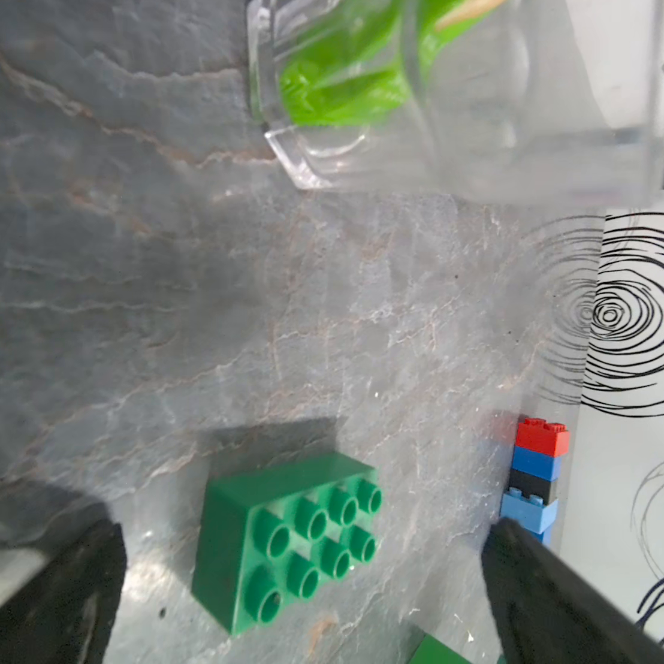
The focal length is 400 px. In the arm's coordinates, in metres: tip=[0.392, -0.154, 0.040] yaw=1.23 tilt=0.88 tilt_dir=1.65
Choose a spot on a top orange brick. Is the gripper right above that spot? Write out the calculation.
Top orange brick: pixel (542, 435)
Where the gripper would land: (250, 504)
Offset right in the picture ≈ 0.321 m
Offset up in the picture ≈ -0.090 m (as if seen from straight overhead; perspective puts the point's pixel above the landing spot)
Picture right, in the arm's axes = (cos(yaw), sin(yaw)) = (cos(1.23), sin(1.23)) = (0.334, 0.942)
Picture up, in the arm's axes = (-sin(yaw), cos(yaw)) = (-0.942, 0.334)
Move = offset right × picture right + offset up × picture up = 0.321 × (0.334, 0.942) + (-0.090) × (-0.942, 0.334) = (0.192, 0.272) m
New position = tip + move = (0.392, -0.154) + (0.192, 0.272) = (0.584, 0.118) m
Distance to move = √(0.192² + 0.272²) = 0.333 m
Lined up (within 0.02 m)? 0.333 ≥ 0.02, so no
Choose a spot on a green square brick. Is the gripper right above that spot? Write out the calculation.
Green square brick: pixel (286, 518)
Where the gripper would land: (250, 504)
Offset right in the picture ≈ 0.010 m
Offset up in the picture ≈ -0.008 m
Picture right, in the arm's axes = (cos(yaw), sin(yaw)) = (cos(1.23), sin(1.23)) = (0.334, 0.942)
Picture up, in the arm's axes = (-sin(yaw), cos(yaw)) = (-0.942, 0.334)
Move = offset right × picture right + offset up × picture up = 0.010 × (0.334, 0.942) + (-0.008) × (-0.942, 0.334) = (0.011, 0.007) m
New position = tip + move = (0.392, -0.154) + (0.011, 0.007) = (0.403, -0.147) m
Distance to move = √(0.011² + 0.007²) = 0.013 m
Lined up (within 0.02 m)? 0.013 < 0.02, so yes
